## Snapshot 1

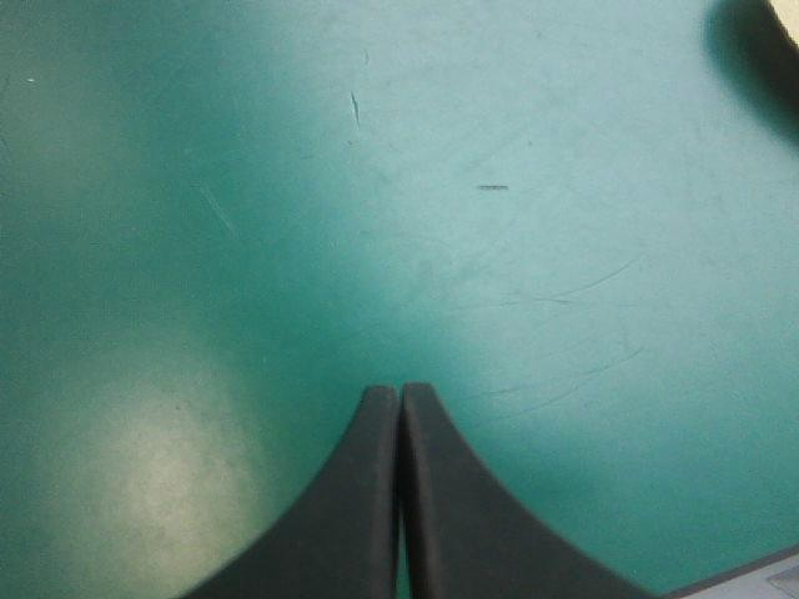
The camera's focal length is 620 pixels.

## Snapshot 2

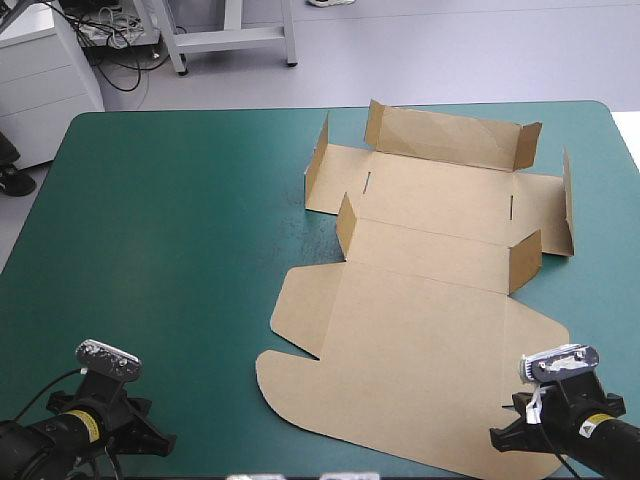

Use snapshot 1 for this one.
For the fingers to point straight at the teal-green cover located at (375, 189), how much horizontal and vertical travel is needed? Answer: Left: 0.3 inches, then up: 1.1 inches.
